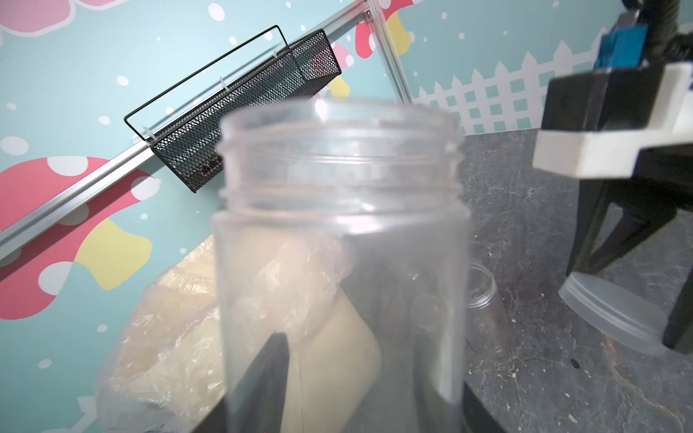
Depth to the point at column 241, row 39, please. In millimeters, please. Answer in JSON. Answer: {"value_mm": 559}
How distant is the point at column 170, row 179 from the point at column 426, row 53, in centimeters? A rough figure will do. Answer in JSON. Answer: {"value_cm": 73}
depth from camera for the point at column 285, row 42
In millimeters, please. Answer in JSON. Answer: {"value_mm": 584}
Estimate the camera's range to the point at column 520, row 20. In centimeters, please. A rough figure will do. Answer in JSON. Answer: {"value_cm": 53}
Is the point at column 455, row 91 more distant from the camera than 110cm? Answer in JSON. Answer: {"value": false}
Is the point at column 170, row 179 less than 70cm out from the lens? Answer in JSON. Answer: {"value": true}
